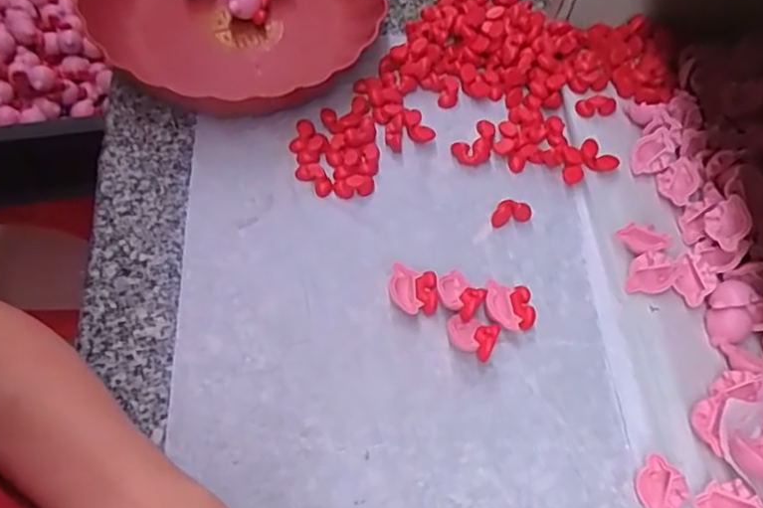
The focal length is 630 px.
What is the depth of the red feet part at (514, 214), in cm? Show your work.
Endpoints: (490, 218), (531, 209)
Physical size ~ 3.2 cm
Apparent size = sqrt((531 - 490)**2 + (218 - 209)**2) = 42 px
Depth = focal length * physical size / apparent size = 630 * 3.2 / 42 = 48.0 cm
